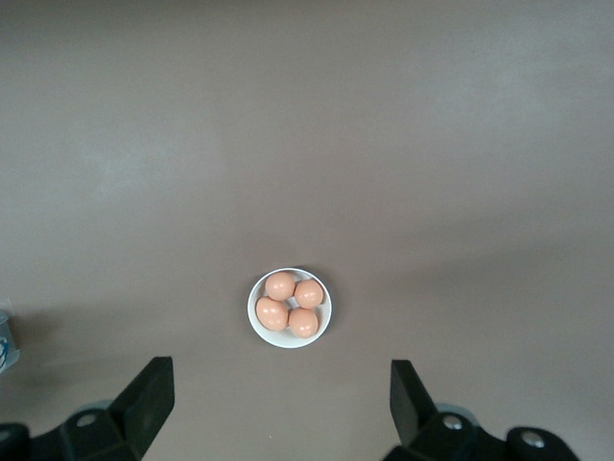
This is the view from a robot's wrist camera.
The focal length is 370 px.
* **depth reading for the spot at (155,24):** 51 cm
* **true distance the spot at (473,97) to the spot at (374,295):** 32 cm
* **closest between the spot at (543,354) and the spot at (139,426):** the spot at (139,426)
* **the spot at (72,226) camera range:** 55 cm
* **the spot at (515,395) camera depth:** 59 cm
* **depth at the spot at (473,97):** 53 cm
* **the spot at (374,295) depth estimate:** 57 cm
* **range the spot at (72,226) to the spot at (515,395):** 74 cm
